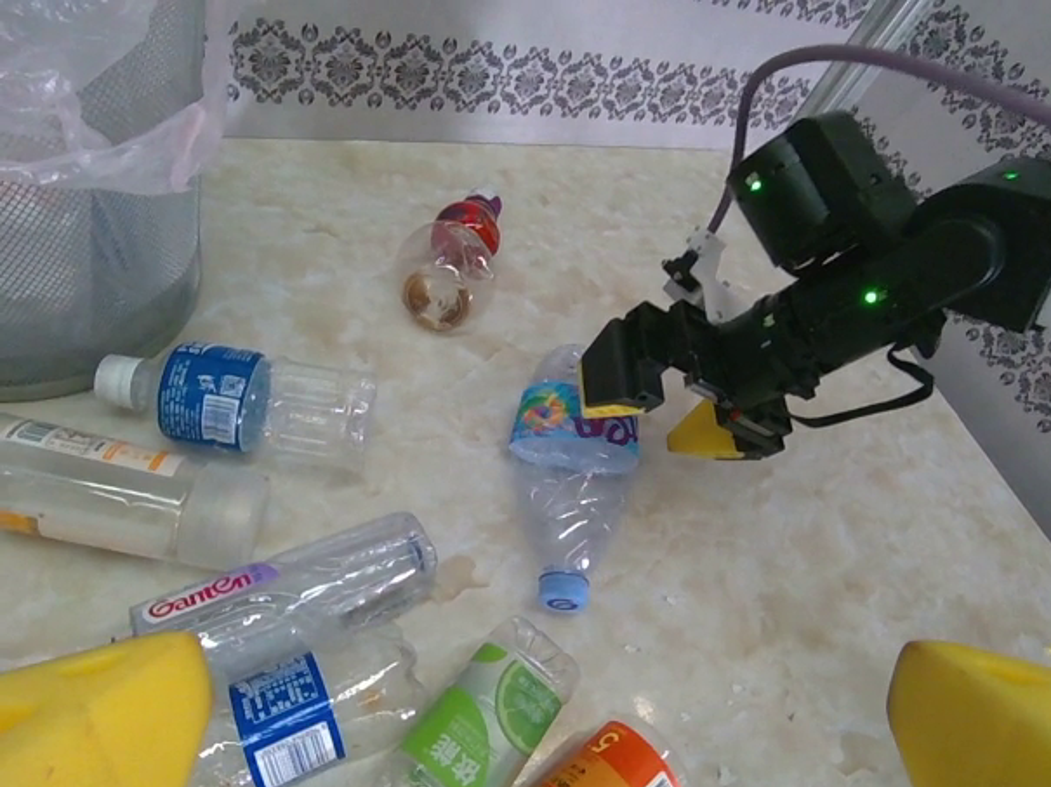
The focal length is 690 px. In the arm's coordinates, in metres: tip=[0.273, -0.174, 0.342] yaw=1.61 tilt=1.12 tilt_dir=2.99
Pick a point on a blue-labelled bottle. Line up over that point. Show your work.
Blue-labelled bottle: at (574, 456)
Where the gripper would land: below the image
Gap right in the image ≈ 0.127 m
Gap up in the image ≈ 0.239 m
Image right, in the arm's axes = (cos(yaw), sin(yaw)) = (cos(1.61), sin(1.61)) = (-0.039, 0.999)
Image up, in the arm's axes = (-sin(yaw), cos(yaw)) = (-0.999, -0.039)
Move = gap right × image right + gap up × image up = 0.127 × (-0.039, 0.999) + 0.239 × (-0.999, -0.039) = (-0.244, 0.118) m
Goal = tip + move = (0.273, -0.174) + (-0.244, 0.118) = (0.029, -0.056) m
Distance to move = √((-0.244)² + 0.118²) = 0.271 m
Lined up already (within 0.02 m)? 0.271 ≥ 0.02, so no
